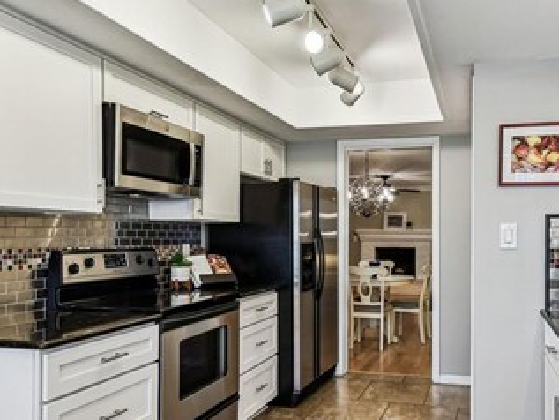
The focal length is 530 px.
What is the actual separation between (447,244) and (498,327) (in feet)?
6.38

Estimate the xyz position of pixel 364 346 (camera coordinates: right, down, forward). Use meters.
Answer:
(0.92, 1.47, 5.50)

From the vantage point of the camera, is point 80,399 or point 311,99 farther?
point 311,99

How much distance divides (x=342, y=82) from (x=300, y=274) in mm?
1505

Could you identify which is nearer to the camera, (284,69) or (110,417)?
(110,417)

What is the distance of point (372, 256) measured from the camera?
960 cm

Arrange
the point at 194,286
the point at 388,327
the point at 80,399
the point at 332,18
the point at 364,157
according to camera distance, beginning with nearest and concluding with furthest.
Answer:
the point at 80,399 → the point at 332,18 → the point at 194,286 → the point at 388,327 → the point at 364,157

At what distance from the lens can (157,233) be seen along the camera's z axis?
3.51 metres

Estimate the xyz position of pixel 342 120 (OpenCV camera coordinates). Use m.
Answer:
(0.49, -0.66, 3.92)

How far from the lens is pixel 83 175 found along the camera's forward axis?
8.13ft

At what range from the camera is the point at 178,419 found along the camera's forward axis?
8.40 feet

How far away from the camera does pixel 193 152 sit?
3.18 m

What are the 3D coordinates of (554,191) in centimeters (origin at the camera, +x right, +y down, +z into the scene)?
(129, -9, 229)

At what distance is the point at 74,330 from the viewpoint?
2047 millimetres

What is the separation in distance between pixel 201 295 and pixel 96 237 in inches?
24.8

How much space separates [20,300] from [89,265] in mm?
348

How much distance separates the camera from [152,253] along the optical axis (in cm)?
322

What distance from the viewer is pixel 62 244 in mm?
2773

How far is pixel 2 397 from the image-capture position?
1922 millimetres

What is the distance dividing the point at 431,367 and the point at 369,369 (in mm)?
553

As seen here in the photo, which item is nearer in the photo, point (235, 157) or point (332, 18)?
point (332, 18)

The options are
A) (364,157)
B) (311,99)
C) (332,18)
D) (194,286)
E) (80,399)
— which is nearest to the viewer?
(80,399)

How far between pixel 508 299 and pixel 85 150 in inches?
80.3
